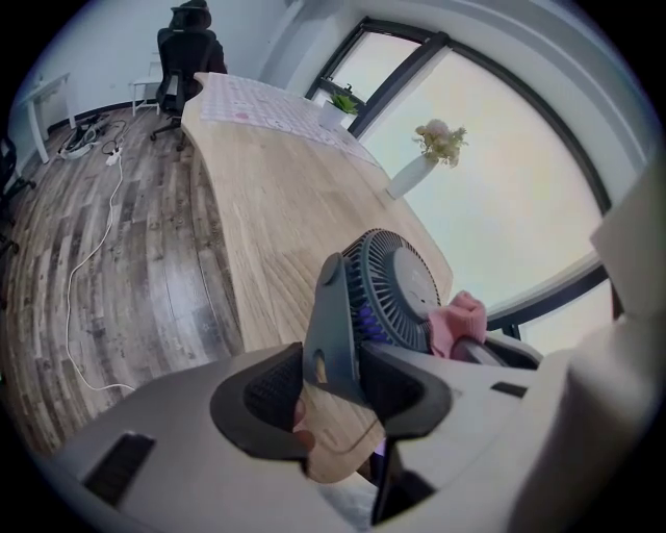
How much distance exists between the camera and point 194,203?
83.8cm

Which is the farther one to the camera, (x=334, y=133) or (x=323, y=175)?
(x=334, y=133)

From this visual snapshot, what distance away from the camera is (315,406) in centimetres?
12.8

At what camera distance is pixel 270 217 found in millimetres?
198

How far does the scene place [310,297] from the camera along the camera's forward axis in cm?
18.2

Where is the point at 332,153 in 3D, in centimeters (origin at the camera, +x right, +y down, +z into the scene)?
(0.1, -34.9, 42.0)

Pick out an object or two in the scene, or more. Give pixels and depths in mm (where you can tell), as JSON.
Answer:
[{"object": "fan", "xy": [401, 283]}, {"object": "cloth", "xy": [458, 321], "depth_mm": 107}]

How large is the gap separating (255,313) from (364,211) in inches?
12.09

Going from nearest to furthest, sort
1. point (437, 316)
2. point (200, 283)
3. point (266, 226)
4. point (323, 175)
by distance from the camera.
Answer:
point (437, 316) < point (266, 226) < point (323, 175) < point (200, 283)

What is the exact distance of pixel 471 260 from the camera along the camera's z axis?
772 mm

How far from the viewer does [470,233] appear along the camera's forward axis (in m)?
0.745

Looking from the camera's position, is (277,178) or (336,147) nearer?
(277,178)

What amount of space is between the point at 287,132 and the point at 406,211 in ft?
1.561

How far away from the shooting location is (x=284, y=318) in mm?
155

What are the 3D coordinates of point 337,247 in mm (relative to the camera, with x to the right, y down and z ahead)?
(8, -32, 244)

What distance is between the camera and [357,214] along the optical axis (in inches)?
12.64

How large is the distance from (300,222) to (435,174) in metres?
1.040

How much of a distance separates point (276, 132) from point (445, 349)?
1.694 feet
